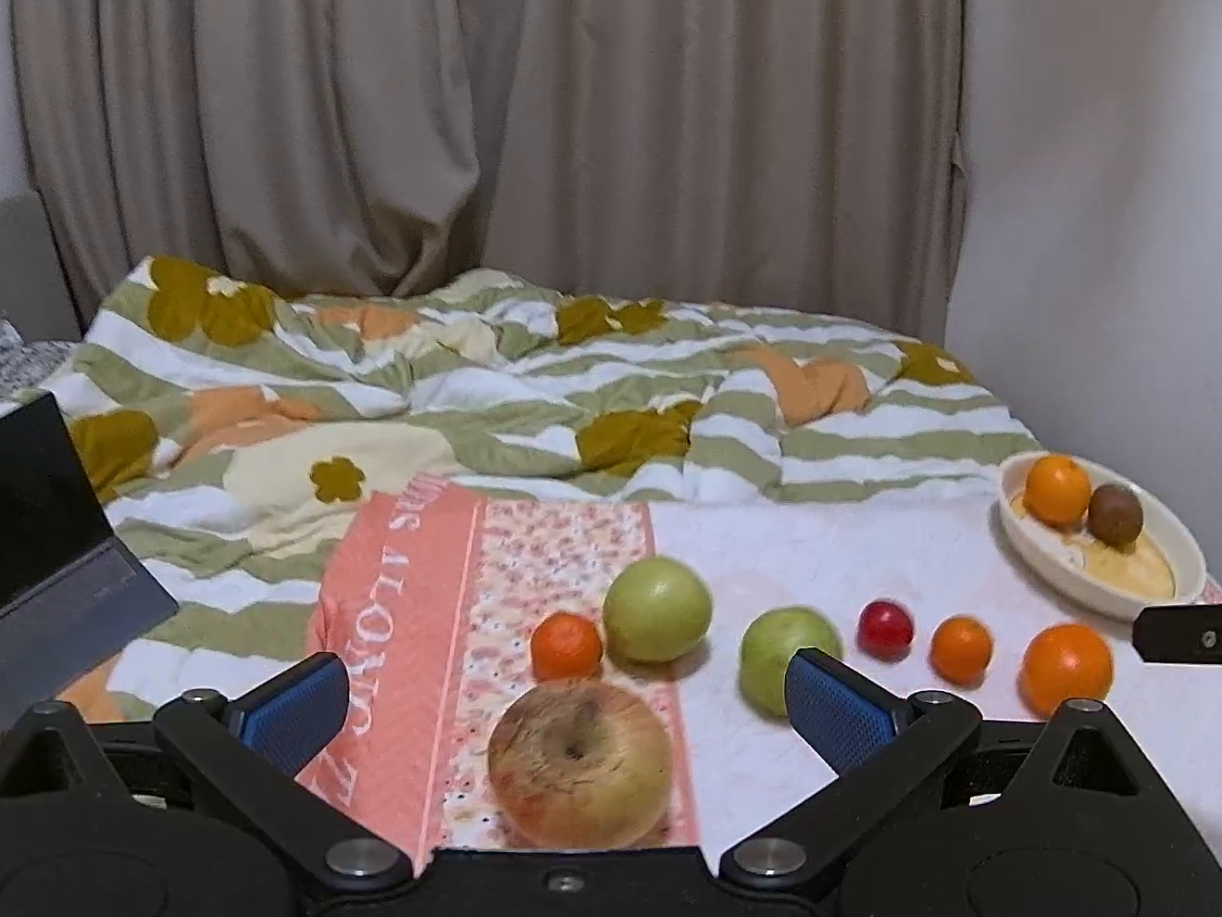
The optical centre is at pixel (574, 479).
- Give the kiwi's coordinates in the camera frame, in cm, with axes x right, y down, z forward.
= (42.1, 1.3, 41.1)
